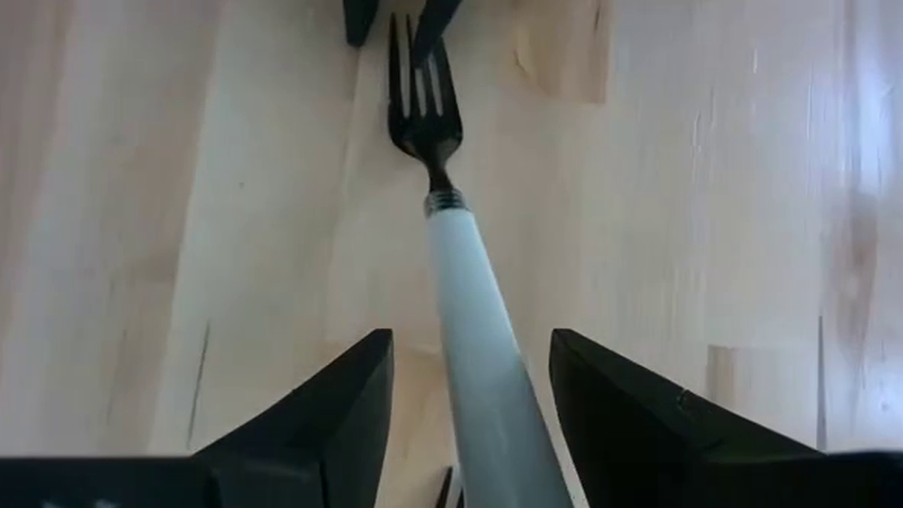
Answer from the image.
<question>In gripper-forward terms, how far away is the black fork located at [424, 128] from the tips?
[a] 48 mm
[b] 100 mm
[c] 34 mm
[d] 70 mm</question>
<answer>[d] 70 mm</answer>
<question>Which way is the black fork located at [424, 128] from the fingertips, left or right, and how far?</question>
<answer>left by 15 mm</answer>
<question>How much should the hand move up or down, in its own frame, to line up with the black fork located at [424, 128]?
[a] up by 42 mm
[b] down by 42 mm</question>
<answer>[a] up by 42 mm</answer>
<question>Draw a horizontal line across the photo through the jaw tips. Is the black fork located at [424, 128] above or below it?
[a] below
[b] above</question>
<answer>[b] above</answer>
